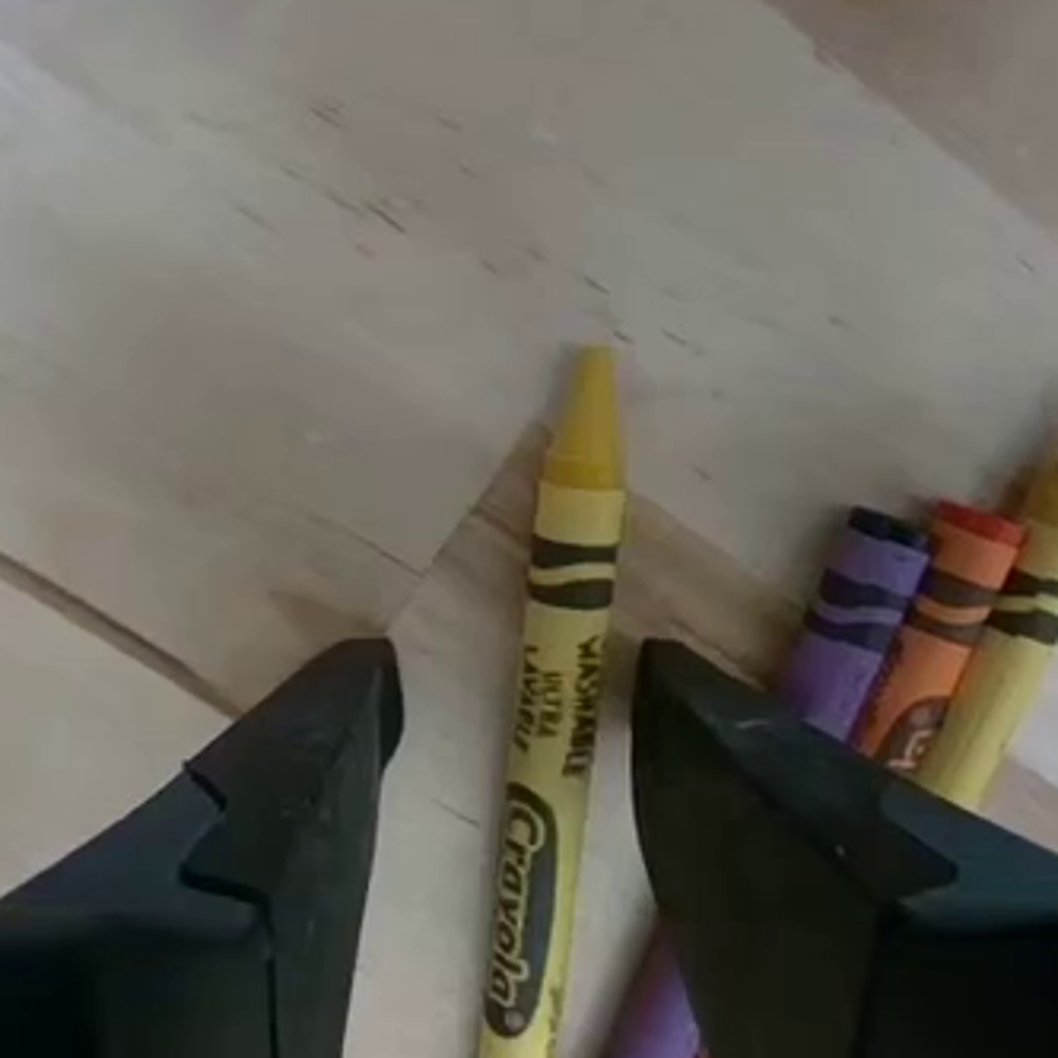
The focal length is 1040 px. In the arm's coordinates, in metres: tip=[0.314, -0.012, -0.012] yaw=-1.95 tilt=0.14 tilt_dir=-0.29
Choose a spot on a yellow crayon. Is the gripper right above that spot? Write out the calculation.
Yellow crayon: pixel (548, 719)
Where the gripper would land: (525, 696)
Gap right in the image: about 0.002 m
Gap up in the image: about 0.000 m
Image right, in the arm's axes = (cos(yaw), sin(yaw)) = (cos(-1.95), sin(-1.95)) = (-0.370, -0.929)
Image up, in the arm's axes = (-sin(yaw), cos(yaw)) = (0.929, -0.370)
Move = gap right * image right + gap up * image up = 0.002 * (-0.370, -0.929) + 0.000 * (0.929, -0.370) = (-0.001, -0.002) m
New position = tip + move = (0.314, -0.012) + (-0.001, -0.002) = (0.313, -0.014) m
Length of the move = sqrt((-0.001)^2 + (-0.002)^2) = 0.002 m
Lined up (within 0.02 m)? 0.002 < 0.02, so yes
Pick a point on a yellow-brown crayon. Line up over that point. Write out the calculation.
Yellow-brown crayon: pixel (1011, 649)
Where the gripper would land: (525, 696)
Gap right in the image: about 0.049 m
Gap up in the image: about 0.006 m
Image right, in the arm's axes = (cos(yaw), sin(yaw)) = (cos(-1.95), sin(-1.95)) = (-0.370, -0.929)
Image up, in the arm's axes = (-sin(yaw), cos(yaw)) = (0.929, -0.370)
Move = gap right * image right + gap up * image up = 0.049 * (-0.370, -0.929) + 0.006 * (0.929, -0.370) = (-0.013, -0.048) m
New position = tip + move = (0.314, -0.012) + (-0.013, -0.048) = (0.301, -0.060) m
Length of the move = sqrt((-0.013)^2 + (-0.048)^2) = 0.050 m
Lined up to begin with (within 0.02 m)? 0.050 >= 0.02, so no
